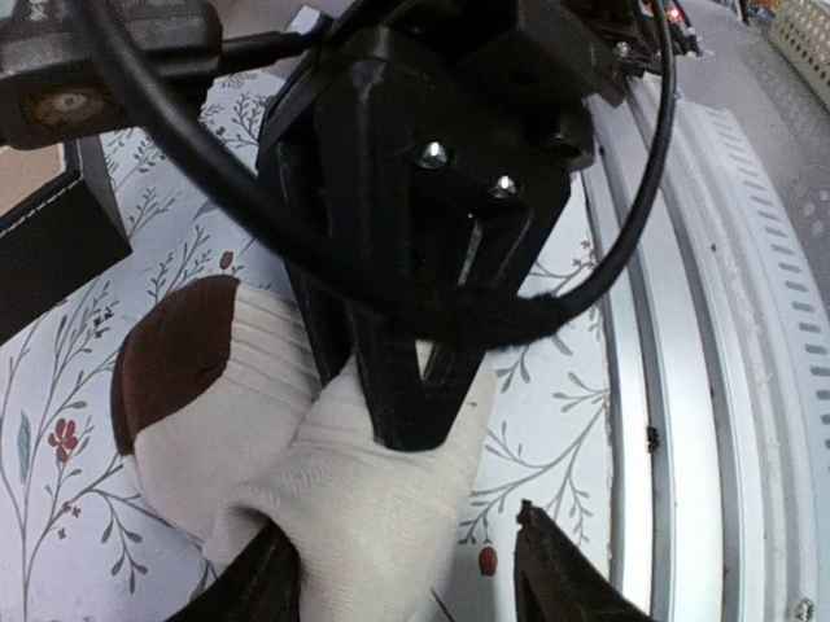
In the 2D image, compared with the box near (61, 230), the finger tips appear lower.
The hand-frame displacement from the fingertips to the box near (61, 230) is 0.129 metres to the left, 0.058 metres up and 0.063 metres forward.
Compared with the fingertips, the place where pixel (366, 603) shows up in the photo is lower.
